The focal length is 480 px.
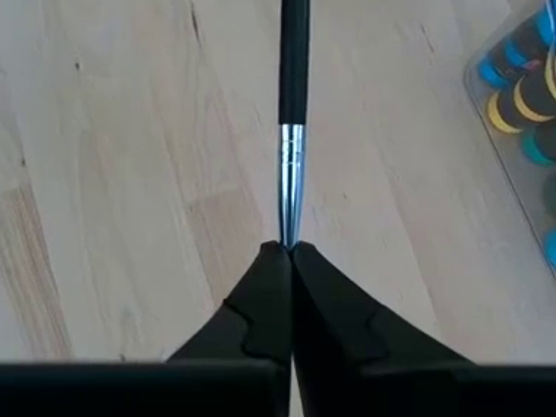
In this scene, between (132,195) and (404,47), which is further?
(404,47)

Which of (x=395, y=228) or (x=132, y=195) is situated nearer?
(x=132, y=195)

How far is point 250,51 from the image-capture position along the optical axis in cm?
33.7

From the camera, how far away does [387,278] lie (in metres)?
0.332

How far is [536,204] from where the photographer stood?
35.3cm

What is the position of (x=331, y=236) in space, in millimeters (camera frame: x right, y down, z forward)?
(36, 19, 330)

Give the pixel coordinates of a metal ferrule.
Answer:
[290, 173]

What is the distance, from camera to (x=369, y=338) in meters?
0.066

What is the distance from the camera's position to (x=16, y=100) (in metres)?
0.310

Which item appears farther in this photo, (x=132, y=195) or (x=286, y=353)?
(x=132, y=195)

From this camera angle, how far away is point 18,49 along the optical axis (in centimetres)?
31.4

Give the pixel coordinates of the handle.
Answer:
(291, 56)

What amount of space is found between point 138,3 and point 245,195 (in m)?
0.159

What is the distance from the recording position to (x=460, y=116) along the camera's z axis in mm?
355

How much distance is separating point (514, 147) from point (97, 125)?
0.980 ft

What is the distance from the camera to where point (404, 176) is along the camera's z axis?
0.343 metres

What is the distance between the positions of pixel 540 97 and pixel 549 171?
64 millimetres

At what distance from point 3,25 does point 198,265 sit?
21.7 cm

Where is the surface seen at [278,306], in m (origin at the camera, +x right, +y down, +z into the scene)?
(0.000, 0.015, 0.075)
